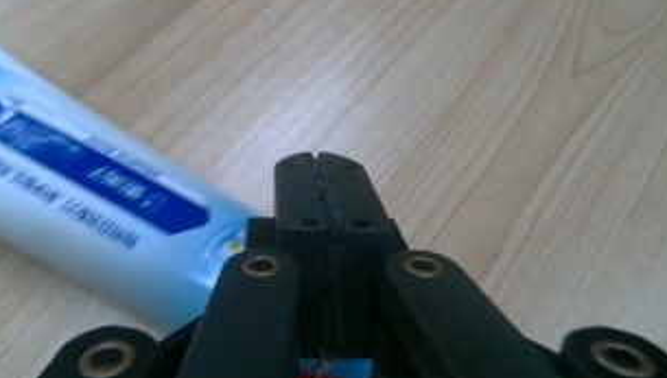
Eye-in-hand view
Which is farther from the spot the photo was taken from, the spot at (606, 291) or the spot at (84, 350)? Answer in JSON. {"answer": "spot at (606, 291)"}
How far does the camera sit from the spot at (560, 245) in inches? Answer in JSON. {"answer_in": 6.4}
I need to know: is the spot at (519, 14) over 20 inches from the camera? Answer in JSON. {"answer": false}
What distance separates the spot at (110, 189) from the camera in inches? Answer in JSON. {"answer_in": 4.4}
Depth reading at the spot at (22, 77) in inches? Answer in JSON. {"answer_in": 5.2}
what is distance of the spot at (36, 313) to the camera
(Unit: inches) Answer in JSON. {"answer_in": 4.9}
